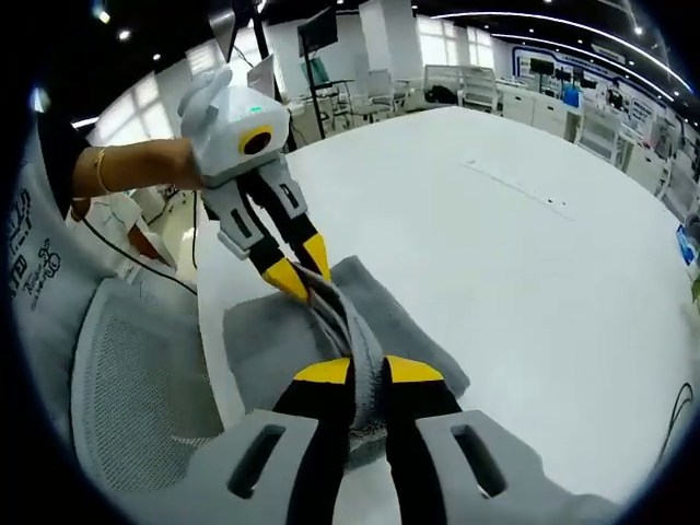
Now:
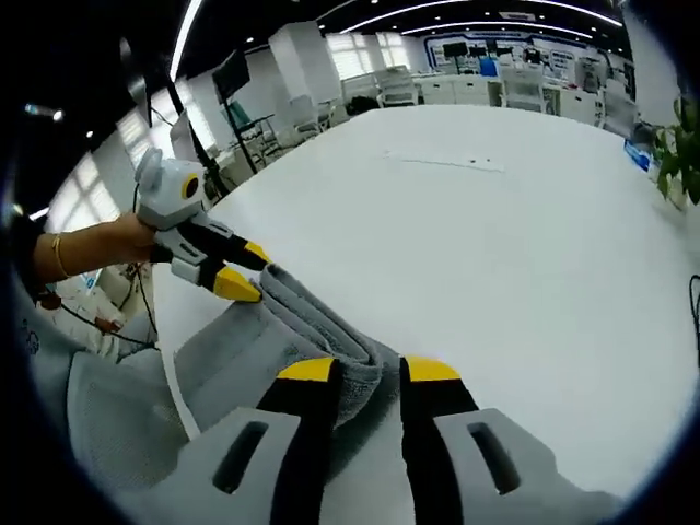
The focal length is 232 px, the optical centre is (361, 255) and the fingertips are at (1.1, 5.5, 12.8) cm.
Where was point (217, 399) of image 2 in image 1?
[257, 381]
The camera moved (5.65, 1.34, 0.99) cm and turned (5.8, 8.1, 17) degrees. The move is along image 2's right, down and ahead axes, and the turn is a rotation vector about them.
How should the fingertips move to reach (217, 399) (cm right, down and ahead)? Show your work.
Match in image 1: (257, 381)
Lens distortion: too large to triangulate
Depth ≈ 14.9 cm
Right of the camera ≈ -13.2 cm
Down from the camera ≈ 13.2 cm
Offset = (right, down, depth) - fingertips = (-13.2, 13.2, 14.9) - (1.1, 5.5, 12.8) = (-14.3, 7.7, 2.1) cm
Between the fingers? no
